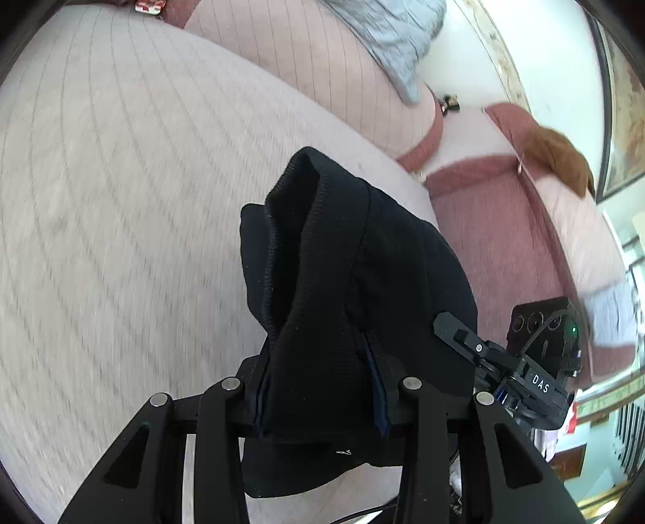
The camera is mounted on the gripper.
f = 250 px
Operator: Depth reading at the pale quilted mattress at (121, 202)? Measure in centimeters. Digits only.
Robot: 12.4
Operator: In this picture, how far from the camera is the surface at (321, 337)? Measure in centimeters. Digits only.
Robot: 8.2
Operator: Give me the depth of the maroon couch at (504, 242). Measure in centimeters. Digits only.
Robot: 57.4
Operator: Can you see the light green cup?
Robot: Nope
